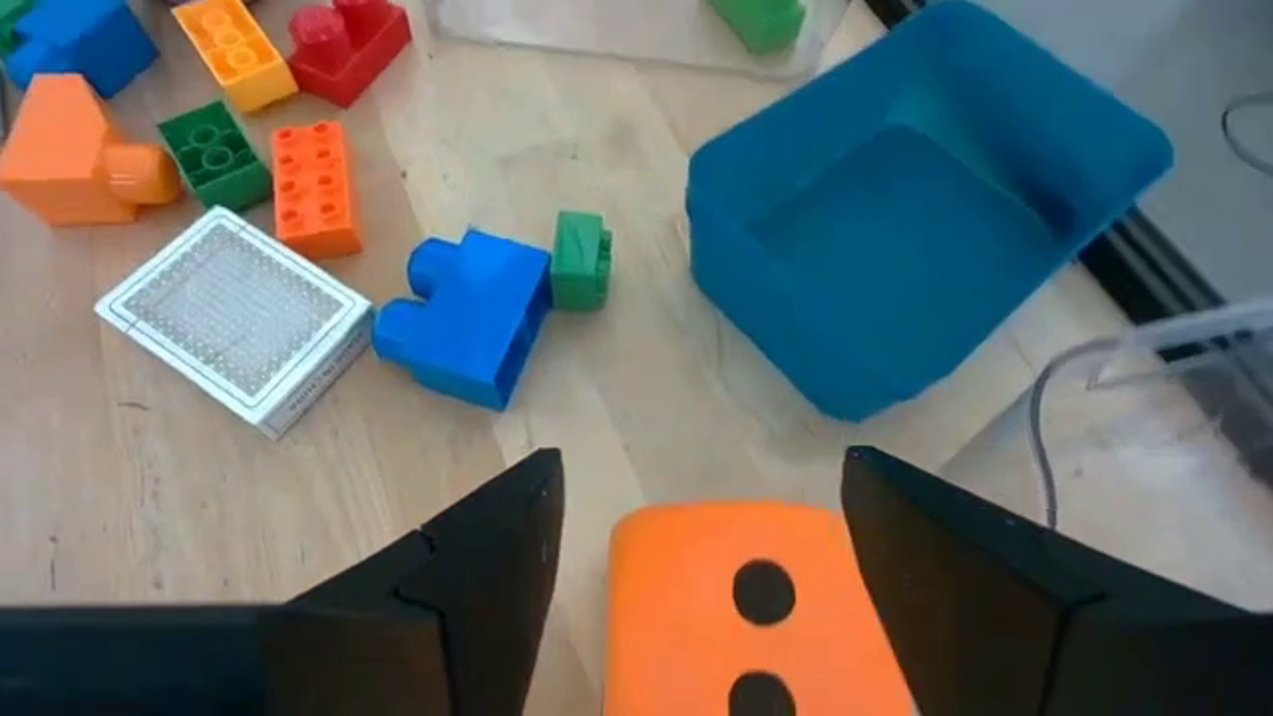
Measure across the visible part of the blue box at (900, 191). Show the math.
Physical size ≈ 19.3 cm
Edge pixels: (745, 332), (1054, 54)
Size in pixels = sqrt((1054 - 745)^2 + (332 - 54)^2) = 416 px
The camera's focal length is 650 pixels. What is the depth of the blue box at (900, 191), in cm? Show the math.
Depth = focal length * physical size / size in pixels = 650 * 19.3 / 416 = 30.2 cm
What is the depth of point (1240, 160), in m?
1.552
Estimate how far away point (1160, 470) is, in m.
0.279
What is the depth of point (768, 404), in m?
0.281
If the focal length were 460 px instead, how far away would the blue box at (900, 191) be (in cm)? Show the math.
Depth = focal length * physical size / size in pixels = 460 * 19.3 / 416 = 21.3 cm
